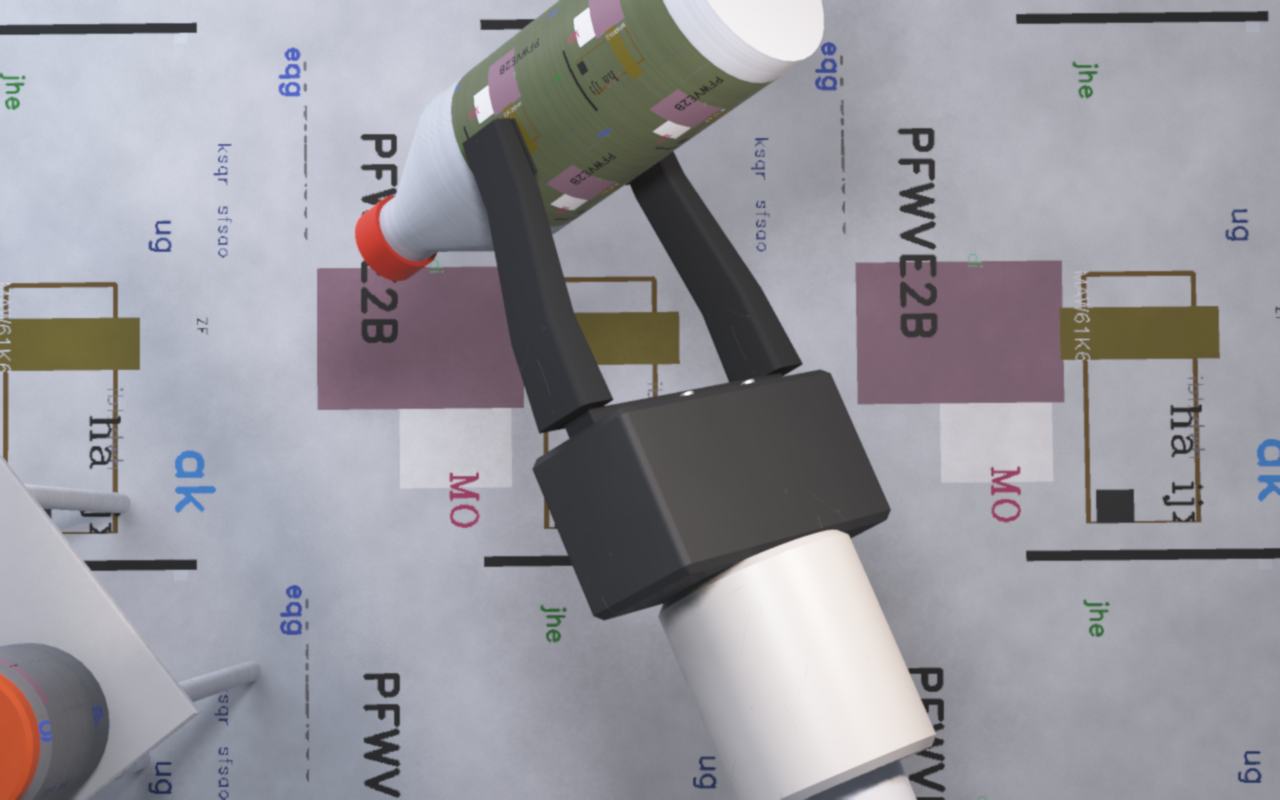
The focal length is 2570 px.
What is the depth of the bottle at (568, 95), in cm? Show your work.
Physical span ≈ 6.4 cm
Endpoints: (522, 29), (628, 181)
Apparent span = √((628 - 522)² + (181 - 29)²) = 185 px
Distance from the camera = focal length · physical span / apparent span = 2570 · 6.4 / 185 = 88.9 cm
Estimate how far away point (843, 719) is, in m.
0.84
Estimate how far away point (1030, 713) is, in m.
1.28
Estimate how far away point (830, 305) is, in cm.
129.5
